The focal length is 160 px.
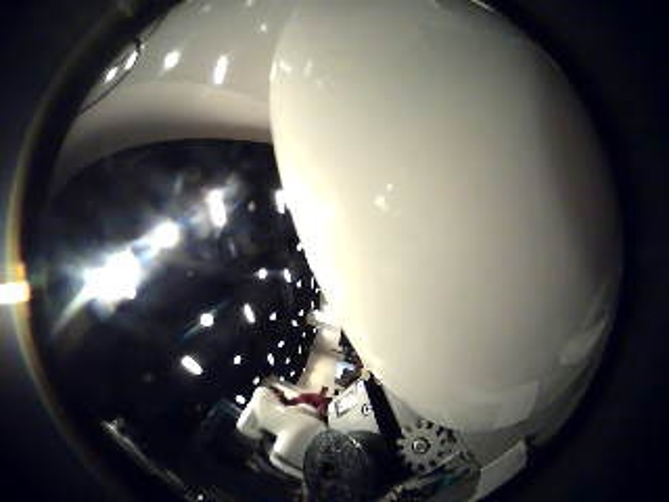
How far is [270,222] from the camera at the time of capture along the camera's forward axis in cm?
377.1

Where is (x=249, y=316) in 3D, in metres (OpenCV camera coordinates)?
(-2.009, 1.677, 3.380)

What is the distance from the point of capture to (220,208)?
222.8 centimetres

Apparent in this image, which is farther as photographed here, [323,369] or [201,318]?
[323,369]

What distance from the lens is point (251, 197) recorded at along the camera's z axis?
3.075m

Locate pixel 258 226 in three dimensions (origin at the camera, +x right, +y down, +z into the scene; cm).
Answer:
(-172.2, -48.6, 343.8)

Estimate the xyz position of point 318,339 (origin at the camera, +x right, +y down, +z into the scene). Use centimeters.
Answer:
(-63.1, 423.3, 662.7)

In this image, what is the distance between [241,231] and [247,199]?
0.674 metres

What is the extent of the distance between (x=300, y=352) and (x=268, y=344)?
2547 millimetres

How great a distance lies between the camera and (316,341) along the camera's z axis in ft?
21.623

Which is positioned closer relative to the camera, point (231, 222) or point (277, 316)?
point (231, 222)

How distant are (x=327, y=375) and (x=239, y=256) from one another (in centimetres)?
571.9

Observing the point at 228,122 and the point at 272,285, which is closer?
the point at 228,122

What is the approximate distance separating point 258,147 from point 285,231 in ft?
7.485

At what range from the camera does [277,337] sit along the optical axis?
472.1cm

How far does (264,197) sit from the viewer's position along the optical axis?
340.1cm

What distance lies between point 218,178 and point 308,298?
17.275 feet

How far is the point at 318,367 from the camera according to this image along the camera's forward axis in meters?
5.679

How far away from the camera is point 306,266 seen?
5.795 metres

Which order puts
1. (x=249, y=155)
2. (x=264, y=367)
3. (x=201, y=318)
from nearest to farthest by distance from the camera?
(x=201, y=318), (x=249, y=155), (x=264, y=367)

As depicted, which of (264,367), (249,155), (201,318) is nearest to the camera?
(201,318)

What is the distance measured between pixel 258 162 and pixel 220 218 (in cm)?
156.7

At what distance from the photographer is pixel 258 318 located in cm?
390.7
